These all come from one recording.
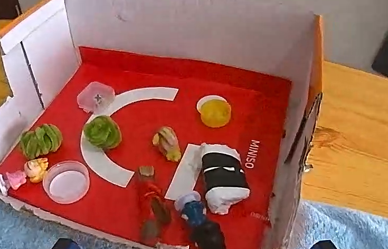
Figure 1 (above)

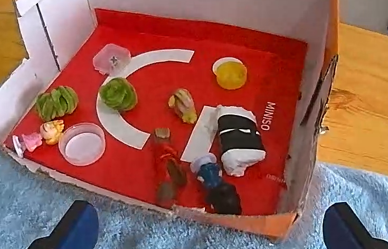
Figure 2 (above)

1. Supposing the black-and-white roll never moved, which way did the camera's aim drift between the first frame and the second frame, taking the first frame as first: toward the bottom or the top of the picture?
the bottom
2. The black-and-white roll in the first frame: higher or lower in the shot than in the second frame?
lower
